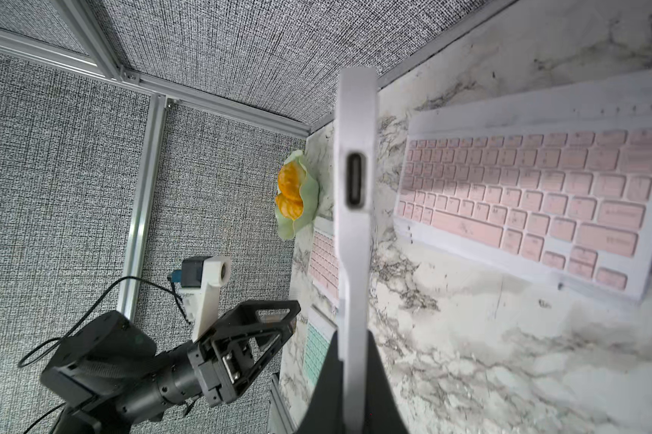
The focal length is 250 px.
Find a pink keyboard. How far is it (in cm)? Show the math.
Pixel: (508, 191)
Edge pixels: (407, 146), (646, 210)
Apparent size = √((646 - 407)² + (210 - 146)²) = 247 px
True size ≈ 25.3 cm
Distance = focal length × true size / apparent size = 250 × 25.3 / 247 = 25.6 cm
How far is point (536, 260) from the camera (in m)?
0.219
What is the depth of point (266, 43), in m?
0.479
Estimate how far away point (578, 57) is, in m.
0.214
